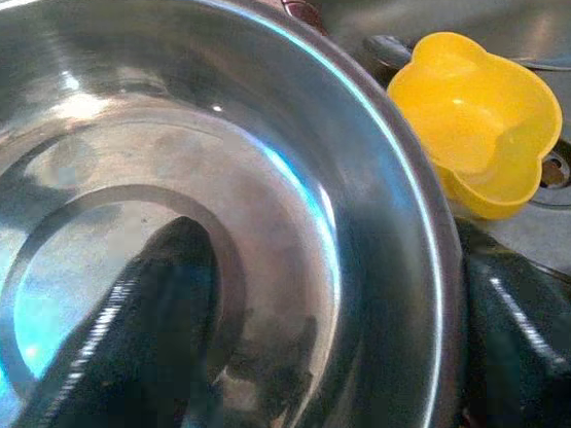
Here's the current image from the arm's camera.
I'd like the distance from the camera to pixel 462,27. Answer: 37.1 cm.
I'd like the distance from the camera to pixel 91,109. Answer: 12.6 cm.
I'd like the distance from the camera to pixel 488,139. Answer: 28.6 cm.
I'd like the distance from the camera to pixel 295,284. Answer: 11.3 cm.
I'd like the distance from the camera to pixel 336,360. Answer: 10.2 cm.
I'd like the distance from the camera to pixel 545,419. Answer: 6.0 cm.
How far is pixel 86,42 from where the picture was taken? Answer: 11.0 cm.
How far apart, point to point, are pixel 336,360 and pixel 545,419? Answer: 4.9 cm.
